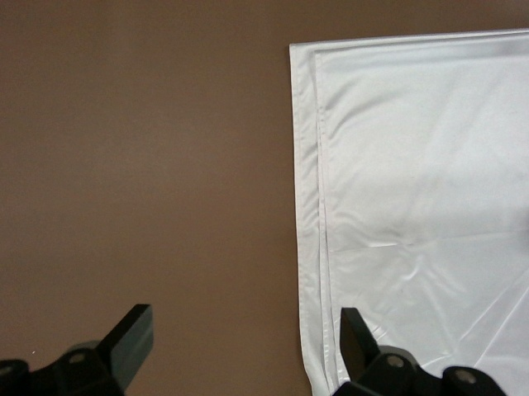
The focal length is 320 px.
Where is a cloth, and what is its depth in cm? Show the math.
Location: (412, 129)
Endpoints: (409, 36), (409, 351)
Size in pixels = 351 − 36 = 315 px
Actual size ≈ 57.4 cm
Distance from the camera = focal length × actual size / size in pixels = 320 × 57.4 / 315 = 58.3 cm
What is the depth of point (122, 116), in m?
0.564
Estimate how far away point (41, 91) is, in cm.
56.0
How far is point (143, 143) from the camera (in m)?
0.569
